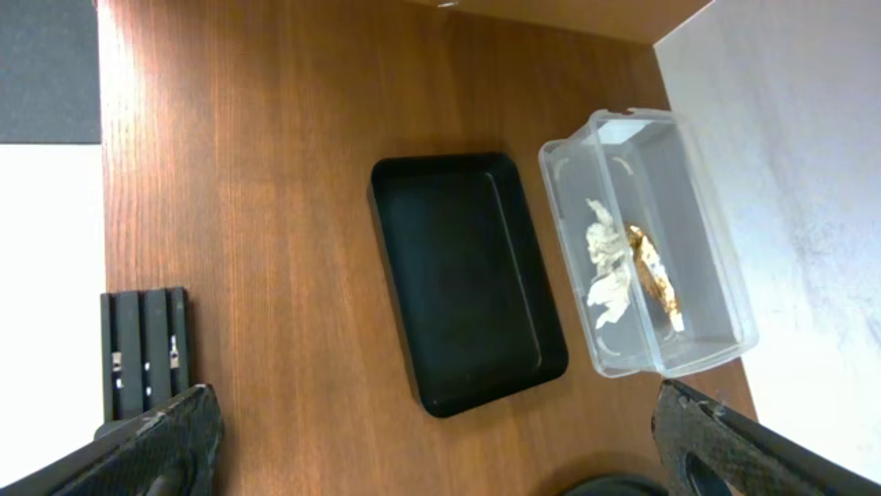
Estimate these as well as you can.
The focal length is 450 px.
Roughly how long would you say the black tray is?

approximately 0.283 meters

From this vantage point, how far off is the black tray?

approximately 0.523 meters

